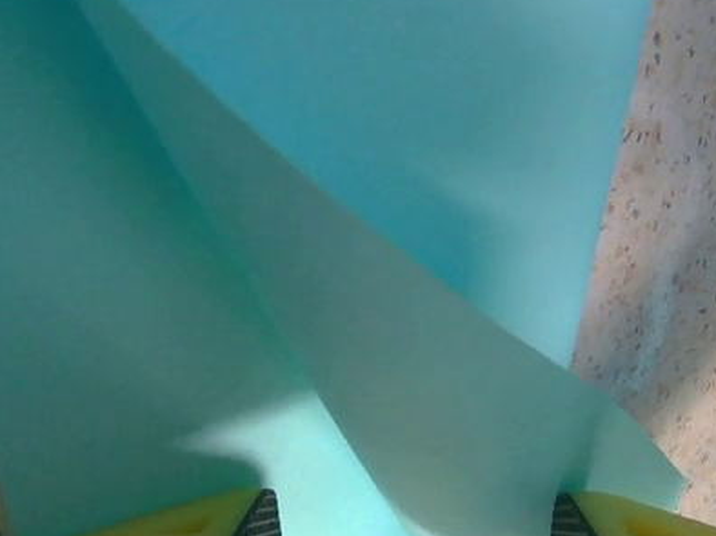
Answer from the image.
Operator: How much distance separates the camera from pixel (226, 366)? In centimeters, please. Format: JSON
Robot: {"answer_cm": 8.2}
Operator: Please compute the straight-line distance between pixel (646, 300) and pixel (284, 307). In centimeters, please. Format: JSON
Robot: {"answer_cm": 10.6}
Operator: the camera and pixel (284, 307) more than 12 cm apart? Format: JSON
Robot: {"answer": false}
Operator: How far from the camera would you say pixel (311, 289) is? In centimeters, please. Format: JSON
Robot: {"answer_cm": 7.5}
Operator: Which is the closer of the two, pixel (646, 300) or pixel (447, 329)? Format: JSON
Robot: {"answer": "pixel (447, 329)"}
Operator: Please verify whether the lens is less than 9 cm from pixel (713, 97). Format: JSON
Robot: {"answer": false}
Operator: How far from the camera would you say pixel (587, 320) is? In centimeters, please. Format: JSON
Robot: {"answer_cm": 13.9}
